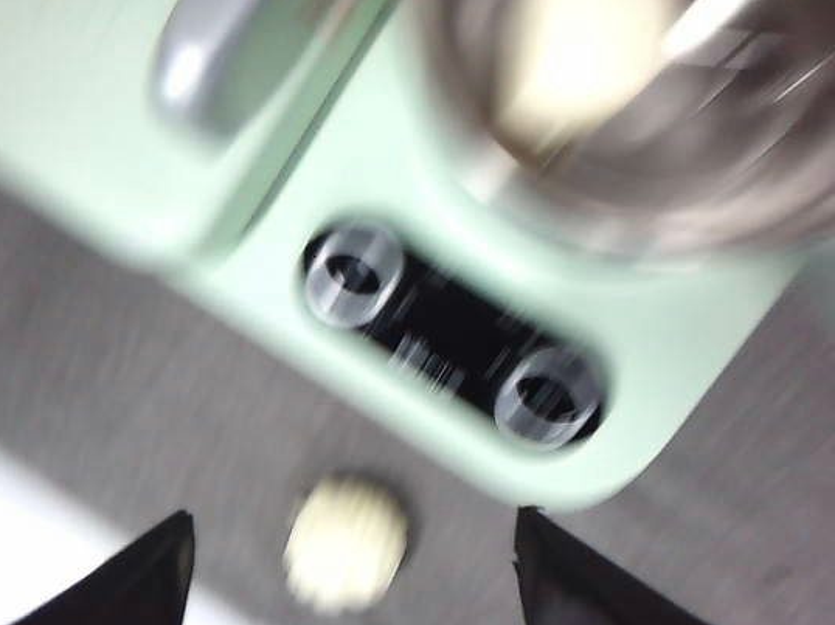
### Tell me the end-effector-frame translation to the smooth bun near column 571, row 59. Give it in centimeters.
Right by 6.1 centimeters, then up by 8.1 centimeters, then forward by 11.1 centimeters.

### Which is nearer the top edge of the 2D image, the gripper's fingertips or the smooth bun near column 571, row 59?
The smooth bun near column 571, row 59.

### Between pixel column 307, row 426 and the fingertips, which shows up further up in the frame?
Pixel column 307, row 426.

